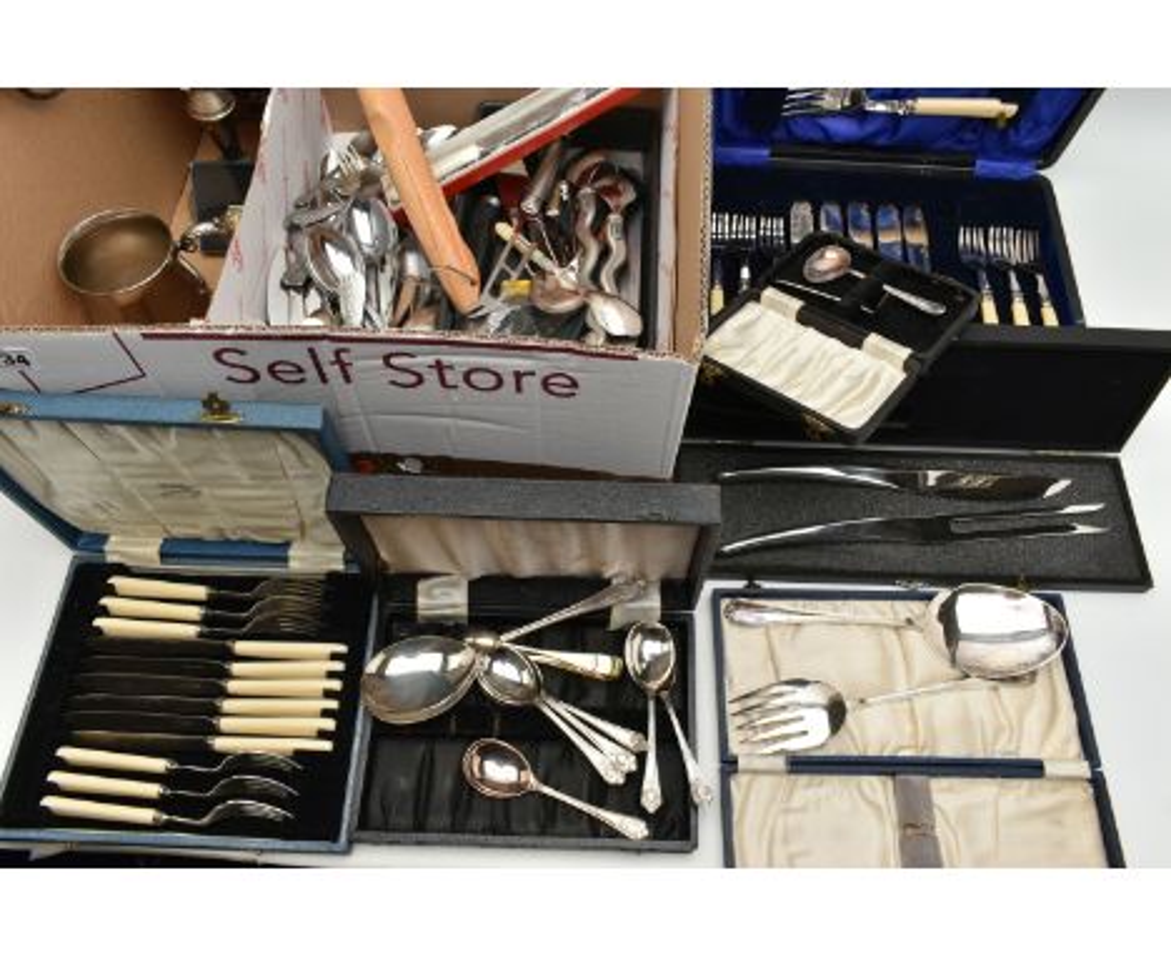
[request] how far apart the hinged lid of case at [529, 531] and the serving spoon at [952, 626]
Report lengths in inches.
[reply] Around 11.5 in.
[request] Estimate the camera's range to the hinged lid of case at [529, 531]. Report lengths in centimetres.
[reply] Around 95.5 cm.
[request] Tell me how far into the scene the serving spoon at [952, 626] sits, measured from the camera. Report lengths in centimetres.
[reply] Around 103.3 cm.
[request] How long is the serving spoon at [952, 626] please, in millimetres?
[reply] Around 225 mm.
